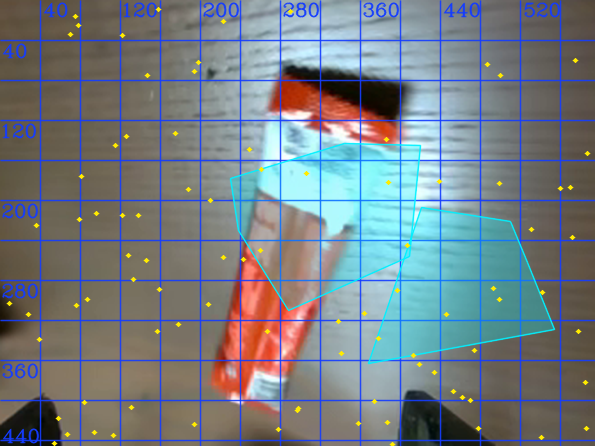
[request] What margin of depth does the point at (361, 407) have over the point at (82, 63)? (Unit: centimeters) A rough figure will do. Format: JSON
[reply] {"value_cm": 8}
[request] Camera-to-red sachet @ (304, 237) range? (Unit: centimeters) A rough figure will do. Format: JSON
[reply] {"value_cm": 17}
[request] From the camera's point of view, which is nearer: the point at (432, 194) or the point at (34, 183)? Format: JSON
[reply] {"value": "point at (432, 194)"}
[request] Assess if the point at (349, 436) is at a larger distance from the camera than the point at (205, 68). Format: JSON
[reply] {"value": true}
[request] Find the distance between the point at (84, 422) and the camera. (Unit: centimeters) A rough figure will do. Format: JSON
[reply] {"value_cm": 33}
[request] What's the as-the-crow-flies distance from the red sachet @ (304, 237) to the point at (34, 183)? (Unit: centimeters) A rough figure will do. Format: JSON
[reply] {"value_cm": 10}
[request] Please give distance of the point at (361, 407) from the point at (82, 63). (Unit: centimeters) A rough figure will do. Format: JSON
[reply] {"value_cm": 17}
